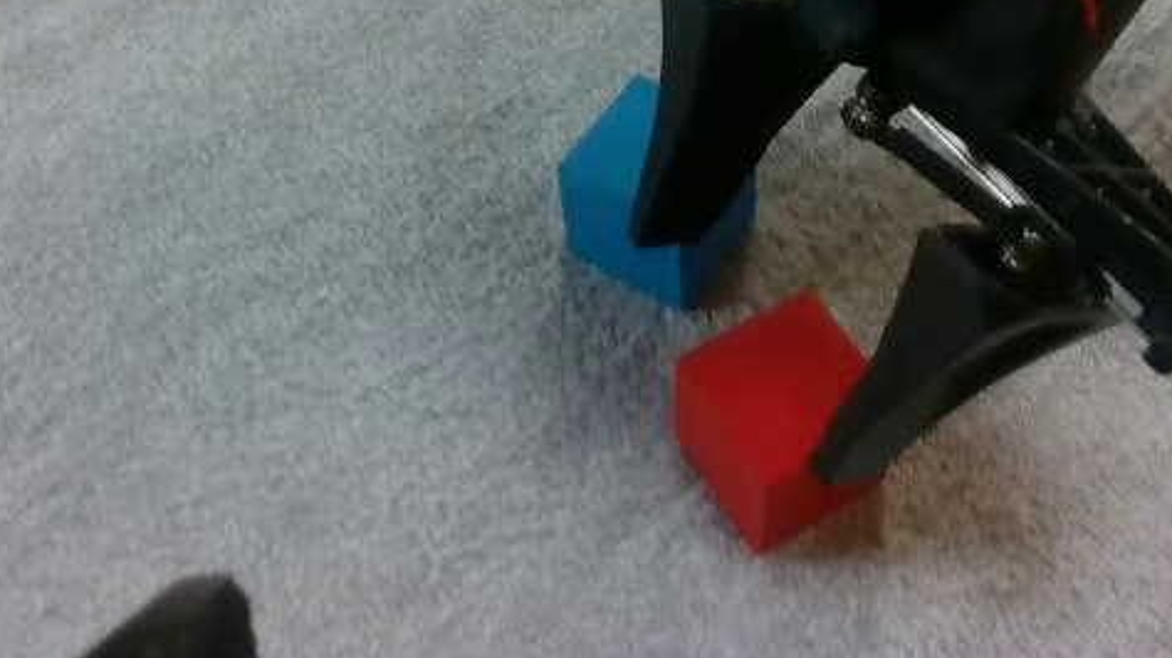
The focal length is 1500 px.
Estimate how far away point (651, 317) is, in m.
0.396
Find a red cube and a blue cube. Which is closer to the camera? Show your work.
Red cube: pixel (757, 392), depth ≈ 34.5 cm
Blue cube: pixel (599, 174), depth ≈ 40.0 cm
Comparison: 34.5 < 40.0
Closer to the camera: red cube
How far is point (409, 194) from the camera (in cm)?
43.8
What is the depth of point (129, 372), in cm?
40.3
